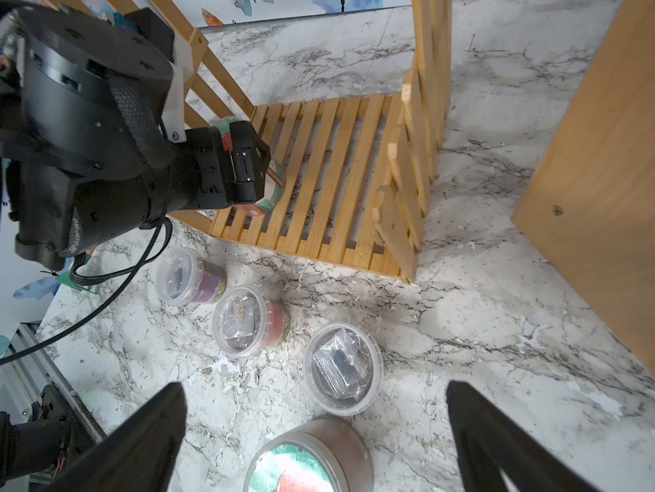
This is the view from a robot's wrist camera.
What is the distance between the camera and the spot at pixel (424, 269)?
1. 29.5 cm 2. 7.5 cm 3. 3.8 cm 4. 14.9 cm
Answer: 1
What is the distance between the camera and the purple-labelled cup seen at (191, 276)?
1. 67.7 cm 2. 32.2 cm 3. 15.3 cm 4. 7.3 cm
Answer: 2
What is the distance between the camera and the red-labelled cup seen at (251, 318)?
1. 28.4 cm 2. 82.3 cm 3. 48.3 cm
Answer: 1
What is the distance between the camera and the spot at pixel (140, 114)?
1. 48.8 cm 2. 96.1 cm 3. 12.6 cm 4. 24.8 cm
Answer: 3
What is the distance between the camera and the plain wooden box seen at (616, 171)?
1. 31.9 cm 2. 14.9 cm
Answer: 2
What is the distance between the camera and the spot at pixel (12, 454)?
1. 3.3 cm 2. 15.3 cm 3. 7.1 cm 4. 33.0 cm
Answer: 4
